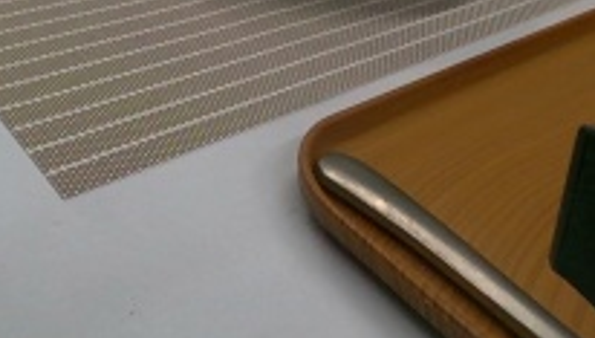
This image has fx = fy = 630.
how far apart the spot at (x=244, y=264) and the spot at (x=509, y=301)
Roughly is fine.

7 cm

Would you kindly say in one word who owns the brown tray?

Unknown

Report the depth value at the spot at (x=509, y=301). Roughly is fine.

18 cm

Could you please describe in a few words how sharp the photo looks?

Slightly soft and blurry

From the camera, how far is the spot at (x=70, y=62)? Roughly is fine.

24 cm

Distance of the spot at (x=197, y=4) from the lens? Roughly is fine.

29 cm

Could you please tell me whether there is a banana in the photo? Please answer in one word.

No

